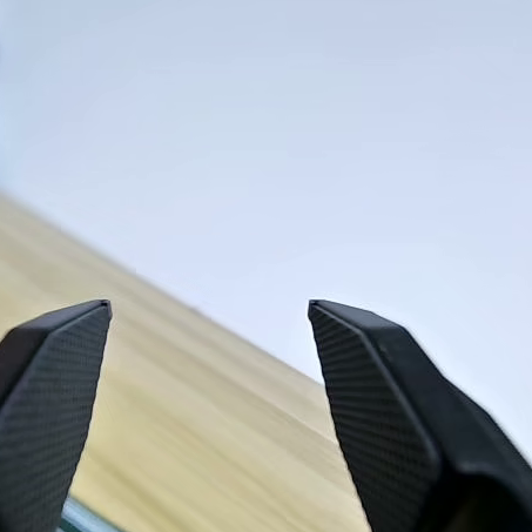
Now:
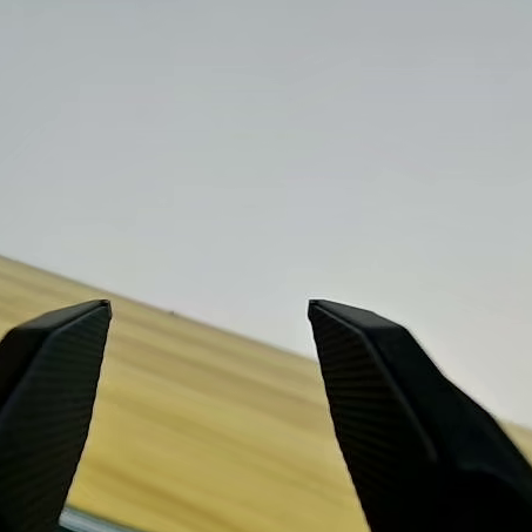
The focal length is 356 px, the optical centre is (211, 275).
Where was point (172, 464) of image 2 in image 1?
[160, 460]
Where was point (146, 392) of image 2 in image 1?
[151, 384]
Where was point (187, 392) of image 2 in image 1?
[190, 392]
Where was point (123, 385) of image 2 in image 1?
[132, 373]
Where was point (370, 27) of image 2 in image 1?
[450, 60]
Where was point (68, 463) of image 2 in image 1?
on the gripper
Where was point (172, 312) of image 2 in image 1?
[194, 309]
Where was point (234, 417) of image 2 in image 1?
[230, 427]
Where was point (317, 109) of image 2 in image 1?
[378, 135]
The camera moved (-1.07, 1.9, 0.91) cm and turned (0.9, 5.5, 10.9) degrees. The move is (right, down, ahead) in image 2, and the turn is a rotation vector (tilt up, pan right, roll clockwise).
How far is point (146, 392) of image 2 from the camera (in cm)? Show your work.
Match in image 1: (151, 384)
Lens distortion: small
Corrected for the turn = (151, 384) rotated by (-0.9, -5.5, -10.9) degrees = (138, 405)
Disparity in y = 405 − 392 = 13 px
Pixels from centre = 405 − 275 = 130 px
Depth = (focal length × move down − pixels from centre × move ahead) / disparity = (356 × 1.9 − 130 × 0.91) / 13 = (676.4 − 118.3) / 13 = 558.1 / 13 = 42.9 cm
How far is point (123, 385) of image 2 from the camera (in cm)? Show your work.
Match in image 1: (132, 373)
Lens distortion: small
Corrected for the turn = (132, 373) rotated by (-0.9, -5.5, -10.9) degrees = (116, 398)
Disparity in y = 398 − 385 = 13 px
Pixels from centre = 398 − 275 = 123 px
Depth = (focal length × move down − pixels from centre × move ahead) / disparity = (356 × 1.9 − 123 × 0.91) / 13 = (676.4 − 111.93) / 13 = 564.47 / 13 = 43.4 cm
